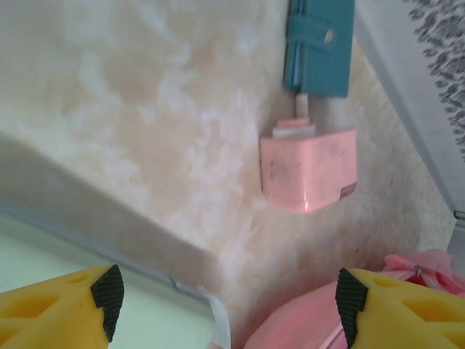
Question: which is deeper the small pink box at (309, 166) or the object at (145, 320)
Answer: The small pink box

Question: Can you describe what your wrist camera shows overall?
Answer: I'm looking down at a beige, mottled surface with a small pink block-like object and a teal object near the top. A pale green panel with a grey edge is at the lower left, something soft and pink is at the lower right, and a grey and white patterned area is at the upper right. My yellow and black gripper fingers show at the bottom corners.

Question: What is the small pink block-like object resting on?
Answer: The beige mottled surface.

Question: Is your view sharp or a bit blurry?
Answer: It is a bit blurry, with soft edges and little fine detail.

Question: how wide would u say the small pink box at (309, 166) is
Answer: About 8.6 cm

